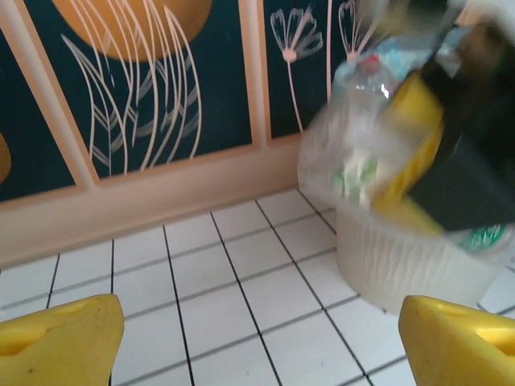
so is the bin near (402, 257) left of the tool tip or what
No.
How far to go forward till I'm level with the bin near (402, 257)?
9.8 in.
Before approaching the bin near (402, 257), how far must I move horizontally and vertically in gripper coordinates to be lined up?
Right: 7.0 in, then down: 6.7 in.
